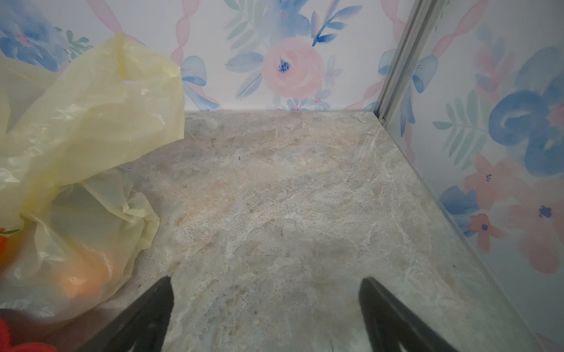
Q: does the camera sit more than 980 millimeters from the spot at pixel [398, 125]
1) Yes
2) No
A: 2)
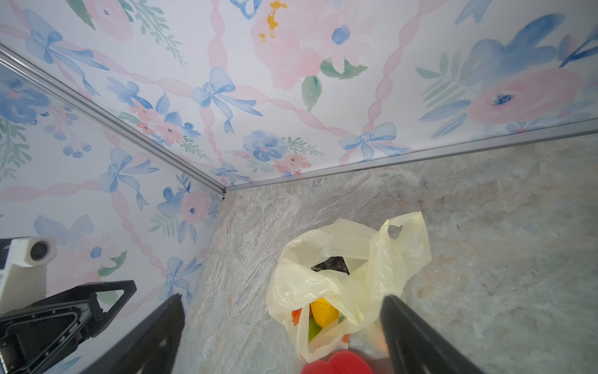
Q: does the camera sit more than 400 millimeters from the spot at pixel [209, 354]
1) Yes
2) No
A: 1)
